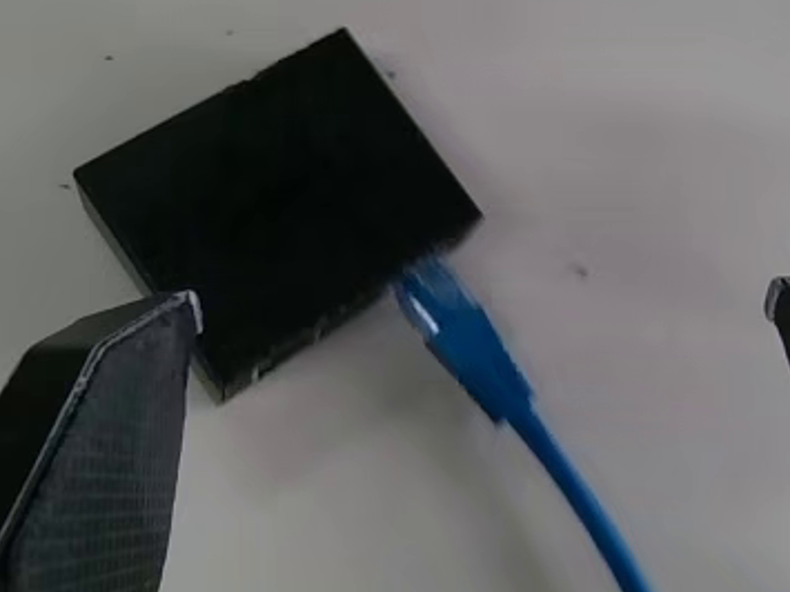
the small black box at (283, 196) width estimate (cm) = 5.6
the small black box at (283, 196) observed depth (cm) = 15.3
